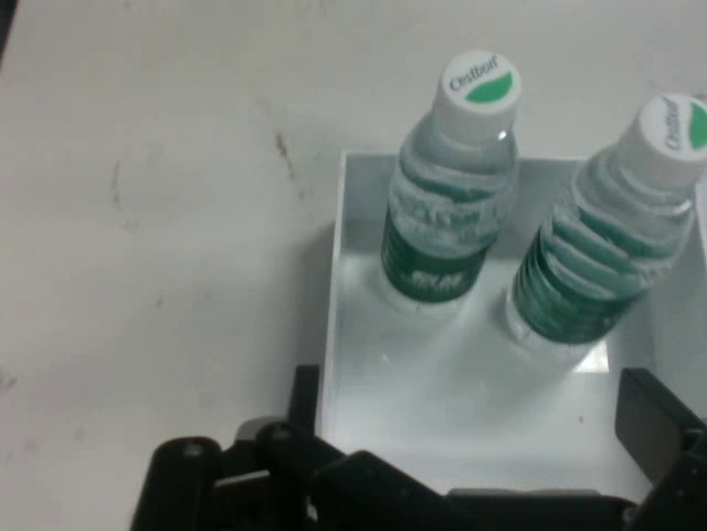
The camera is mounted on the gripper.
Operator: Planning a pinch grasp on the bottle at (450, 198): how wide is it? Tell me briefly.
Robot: Measured across, the bottle at (450, 198) comes to 5.7 centimeters.
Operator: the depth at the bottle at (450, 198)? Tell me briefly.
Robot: The depth of the bottle at (450, 198) is 31.3 centimeters.
